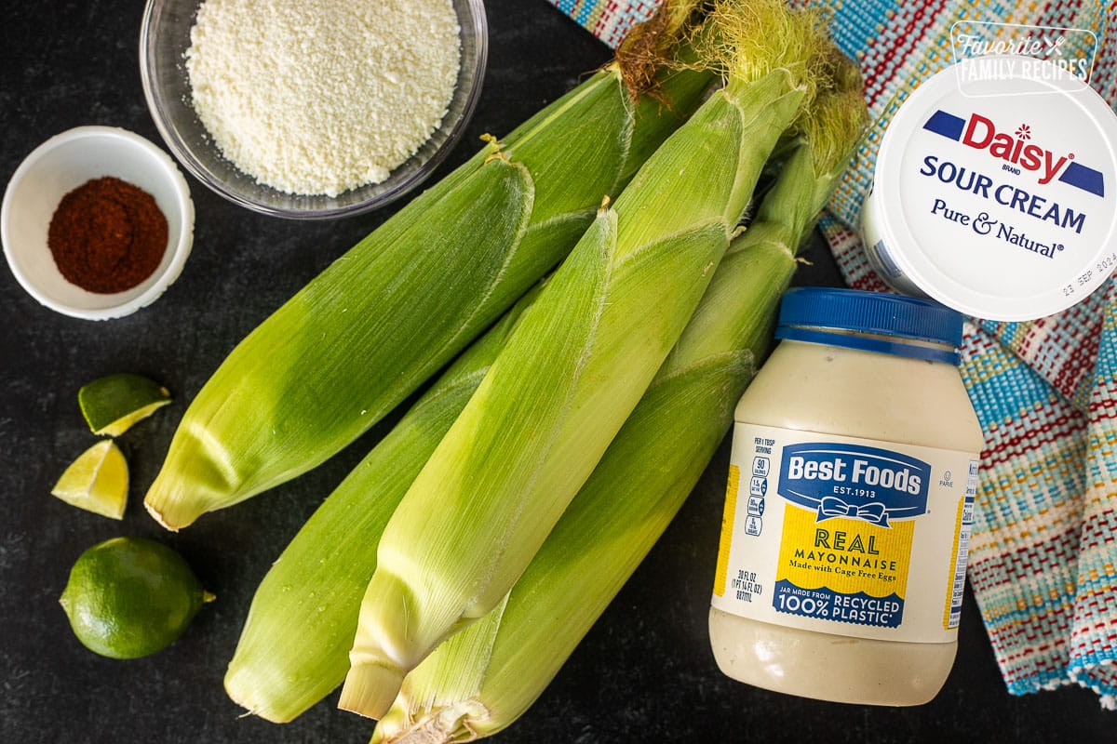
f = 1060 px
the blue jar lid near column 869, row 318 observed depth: 16.8 inches.
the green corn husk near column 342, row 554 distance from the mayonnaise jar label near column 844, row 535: 8.2 inches.
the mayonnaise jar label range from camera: 16.5 inches.
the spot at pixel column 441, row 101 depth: 19.2 inches.
